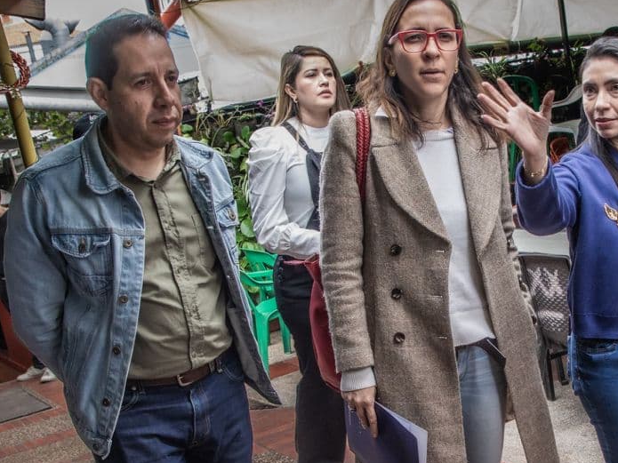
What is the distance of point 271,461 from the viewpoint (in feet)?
16.9

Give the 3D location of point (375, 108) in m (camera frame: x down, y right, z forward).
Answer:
(-0.34, 0.19, 2.64)

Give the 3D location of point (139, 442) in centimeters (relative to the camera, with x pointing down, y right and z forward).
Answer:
(55, -44, 244)

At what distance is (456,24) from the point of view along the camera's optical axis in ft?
8.56

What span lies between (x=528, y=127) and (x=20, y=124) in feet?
12.3

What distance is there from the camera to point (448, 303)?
8.31 ft

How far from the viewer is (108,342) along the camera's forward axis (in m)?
2.45

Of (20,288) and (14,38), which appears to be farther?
(14,38)

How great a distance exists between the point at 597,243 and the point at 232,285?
41.8 inches

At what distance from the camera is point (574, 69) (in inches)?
421

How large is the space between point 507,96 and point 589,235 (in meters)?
0.48

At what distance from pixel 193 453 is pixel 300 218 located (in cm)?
173

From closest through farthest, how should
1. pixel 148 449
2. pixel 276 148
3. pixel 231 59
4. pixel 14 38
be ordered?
pixel 148 449
pixel 276 148
pixel 231 59
pixel 14 38

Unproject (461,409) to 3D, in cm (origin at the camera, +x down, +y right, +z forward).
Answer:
(51, 43, 257)

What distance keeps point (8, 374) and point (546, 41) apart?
7682mm

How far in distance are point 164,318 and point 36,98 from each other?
32.7 feet

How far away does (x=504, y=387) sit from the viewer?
2650mm

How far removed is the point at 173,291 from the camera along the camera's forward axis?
2.53 meters

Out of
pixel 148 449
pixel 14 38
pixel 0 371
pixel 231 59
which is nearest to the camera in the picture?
pixel 148 449

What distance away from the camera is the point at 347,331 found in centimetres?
253

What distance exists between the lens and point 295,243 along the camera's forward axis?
4.01 metres

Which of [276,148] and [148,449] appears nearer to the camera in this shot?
[148,449]

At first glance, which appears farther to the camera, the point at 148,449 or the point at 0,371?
the point at 0,371
